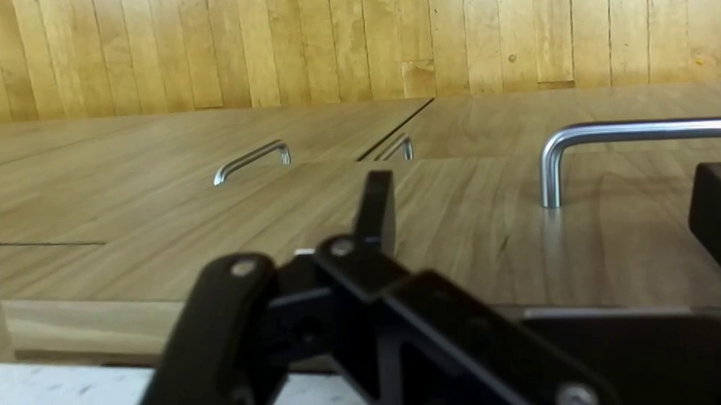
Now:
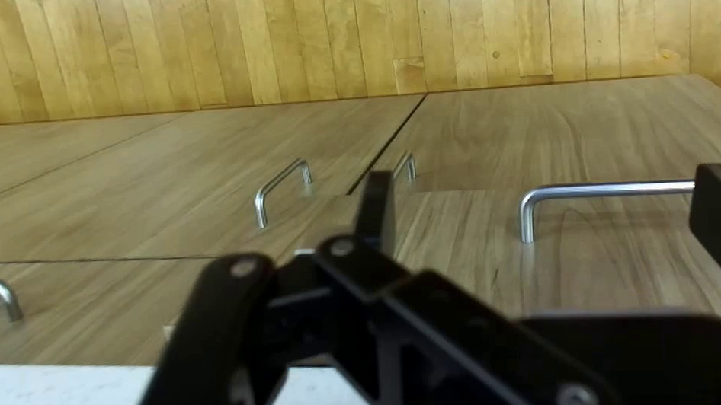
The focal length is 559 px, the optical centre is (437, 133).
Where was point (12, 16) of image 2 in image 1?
[7, 11]
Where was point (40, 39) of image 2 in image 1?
[33, 35]
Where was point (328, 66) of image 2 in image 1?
[331, 68]
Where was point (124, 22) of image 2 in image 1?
[121, 18]
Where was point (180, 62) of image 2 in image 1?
[176, 62]
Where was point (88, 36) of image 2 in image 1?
[83, 32]
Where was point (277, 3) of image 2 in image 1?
[280, 0]
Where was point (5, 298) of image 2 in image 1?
out of view
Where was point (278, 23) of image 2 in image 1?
[280, 22]
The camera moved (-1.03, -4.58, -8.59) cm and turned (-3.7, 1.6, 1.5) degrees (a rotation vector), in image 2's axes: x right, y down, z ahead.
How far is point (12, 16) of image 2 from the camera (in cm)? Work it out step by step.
In image 1: (7, 11)
Lens distortion: small
Without the rotation = (7, 11) rotated by (3.7, -1.6, -1.5) degrees = (-29, -19)
Shift in x = -29 - 12 = -41 px
Pixels from centre = -29 - 437 = -466 px
Depth = (focal length * move right - pixels from centre * move ahead) / shift = (559 * (-1.03) - (-466) * (-8.59)) / (-41) = (-575.77 - 4002.94) / (-41) = -4578.71 / (-41) = 111.7 cm
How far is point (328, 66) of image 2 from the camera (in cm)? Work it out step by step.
In image 1: (331, 68)
Lens distortion: small
Without the rotation = (331, 68) rotated by (3.7, -1.6, -1.5) degrees = (311, 34)
Shift in y = 34 - 66 = -32 px
Pixels from centre = 34 - 133 = -99 px
Depth = (focal length * move down - pixels from centre * move ahead) / shift = (559 * (-4.58) - (-99) * (-8.59)) / (-32) = (-2560.22 - 850.41) / (-32) = -3410.63 / (-32) = 106.6 cm
